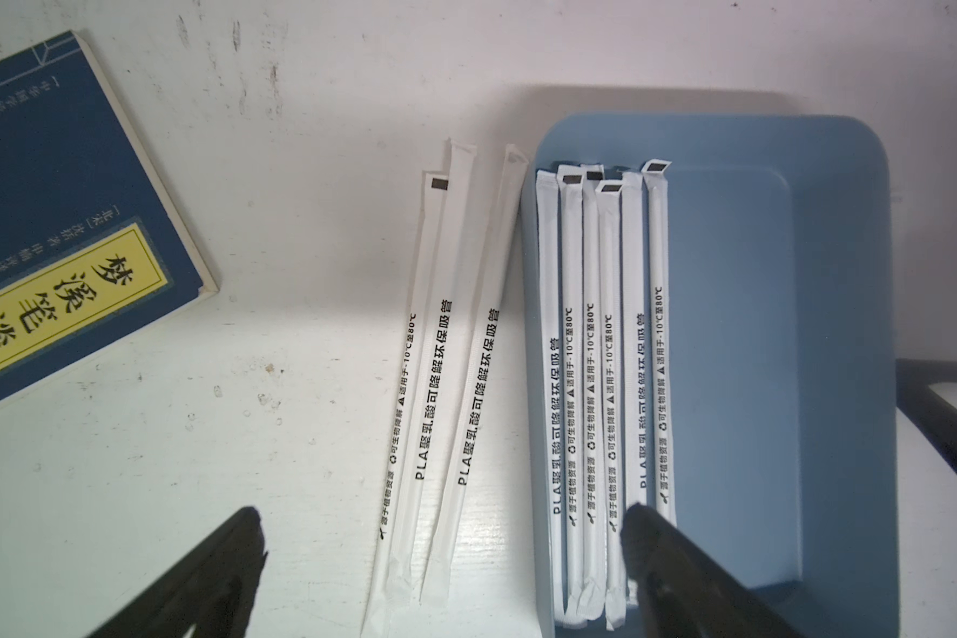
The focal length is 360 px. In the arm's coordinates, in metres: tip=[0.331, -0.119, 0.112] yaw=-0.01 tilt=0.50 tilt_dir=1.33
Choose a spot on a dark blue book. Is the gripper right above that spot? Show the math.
Dark blue book: at (71, 260)
Going straight down, the gripper lands at: (429, 422)
Error right in the picture: about -0.166 m
Error up in the picture: about 0.078 m
Picture right, in the arm's axes = (cos(yaw), sin(yaw)) = (cos(-0.01), sin(-0.01)) = (1.000, -0.010)
Picture up, in the arm's axes = (-sin(yaw), cos(yaw)) = (0.010, 1.000)
Move = error right * picture right + error up * picture up = -0.166 * (1.000, -0.010) + 0.078 * (0.010, 1.000) = (-0.165, 0.080) m
Goal = tip + move = (0.331, -0.119) + (-0.165, 0.080) = (0.166, -0.039) m
Distance to move = sqrt((-0.165)^2 + 0.080^2) = 0.183 m
Lined up (within 0.02 m)? 0.183 >= 0.02, so no
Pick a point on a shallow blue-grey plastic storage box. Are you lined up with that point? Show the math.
Shallow blue-grey plastic storage box: at (780, 185)
Going straight down, the gripper lands at: (429, 422)
Error right in the picture: about 0.212 m
Error up in the picture: about 0.126 m
Picture right, in the arm's axes = (cos(yaw), sin(yaw)) = (cos(-0.01), sin(-0.01)) = (1.000, -0.010)
Picture up, in the arm's axes = (-sin(yaw), cos(yaw)) = (0.010, 1.000)
Move = error right * picture right + error up * picture up = 0.212 * (1.000, -0.010) + 0.126 * (0.010, 1.000) = (0.213, 0.124) m
Goal = tip + move = (0.331, -0.119) + (0.213, 0.124) = (0.544, 0.005) m
Distance to move = sqrt(0.213^2 + 0.124^2) = 0.246 m
Lined up (within 0.02 m)? 0.246 >= 0.02, so no
